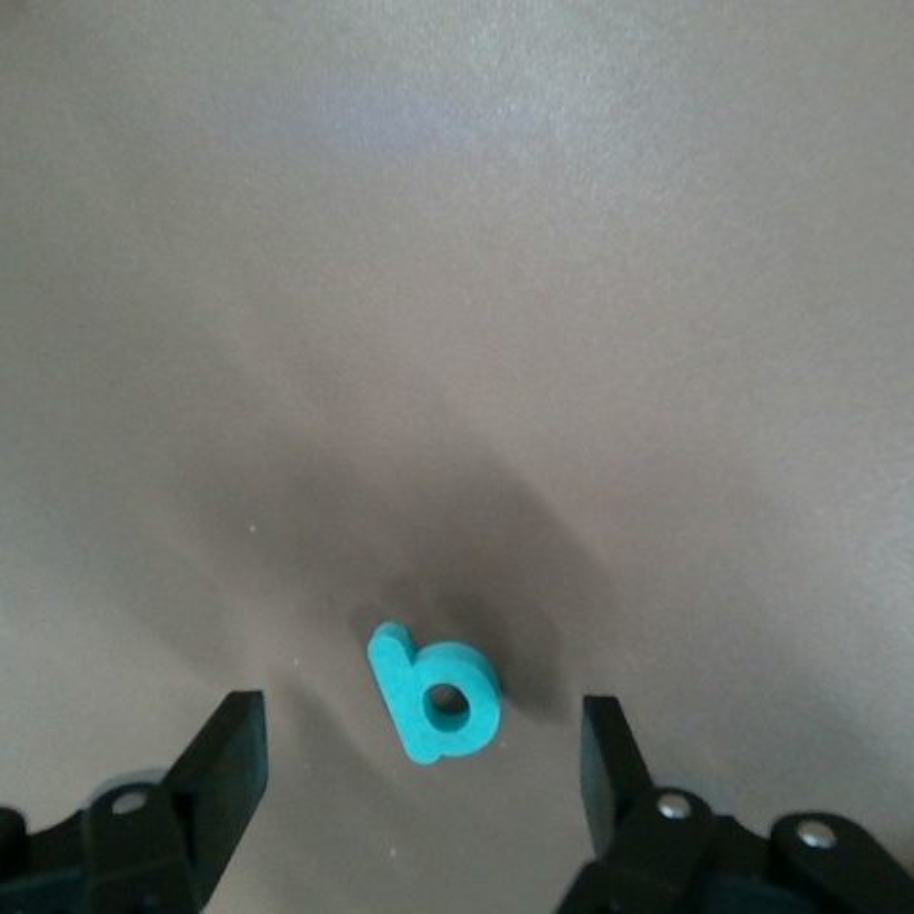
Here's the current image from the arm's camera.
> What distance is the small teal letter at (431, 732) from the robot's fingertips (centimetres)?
0.1
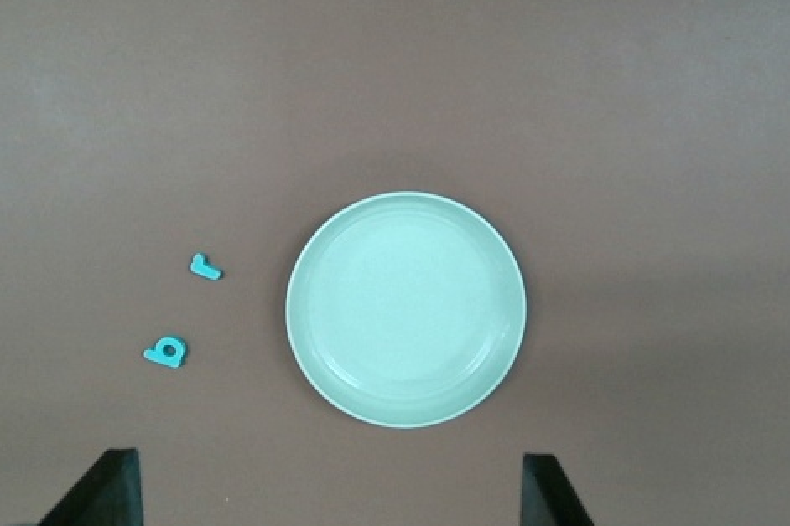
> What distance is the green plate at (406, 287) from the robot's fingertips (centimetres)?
39.3
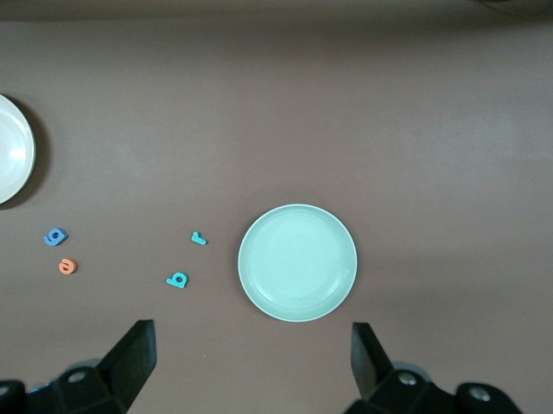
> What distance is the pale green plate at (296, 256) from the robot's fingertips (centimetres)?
41.6
